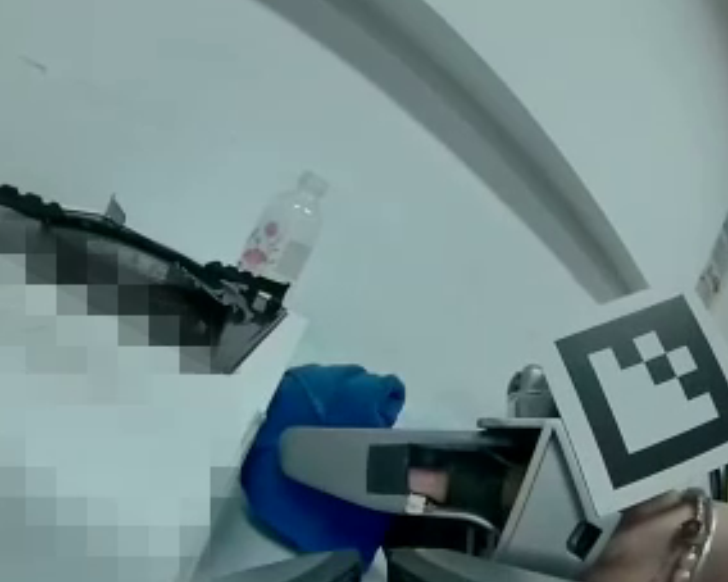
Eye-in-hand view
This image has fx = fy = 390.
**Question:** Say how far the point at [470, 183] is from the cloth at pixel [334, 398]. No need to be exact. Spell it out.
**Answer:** One hundred one centimetres.

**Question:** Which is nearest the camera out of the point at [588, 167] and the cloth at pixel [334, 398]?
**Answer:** The cloth at pixel [334, 398].

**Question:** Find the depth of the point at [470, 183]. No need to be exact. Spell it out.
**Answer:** One hundred eight centimetres.

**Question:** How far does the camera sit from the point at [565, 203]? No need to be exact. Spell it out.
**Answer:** One hundred twenty-four centimetres.

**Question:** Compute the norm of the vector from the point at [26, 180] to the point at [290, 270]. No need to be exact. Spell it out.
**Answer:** Sixty-five centimetres.

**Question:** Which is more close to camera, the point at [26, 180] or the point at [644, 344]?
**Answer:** The point at [644, 344].

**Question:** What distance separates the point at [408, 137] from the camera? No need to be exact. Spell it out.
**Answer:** Ninety-seven centimetres.

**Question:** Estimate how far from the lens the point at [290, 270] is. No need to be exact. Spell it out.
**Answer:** Fifty-two centimetres.

